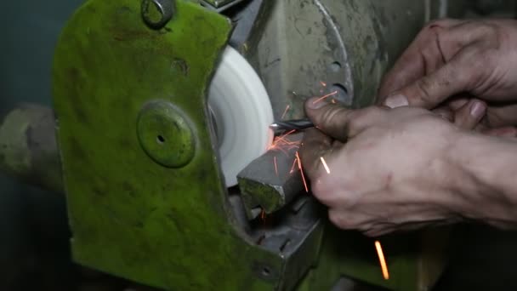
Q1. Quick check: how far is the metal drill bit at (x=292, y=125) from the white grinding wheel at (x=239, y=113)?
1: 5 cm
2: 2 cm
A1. 1

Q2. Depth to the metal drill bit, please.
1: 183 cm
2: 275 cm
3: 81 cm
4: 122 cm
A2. 3

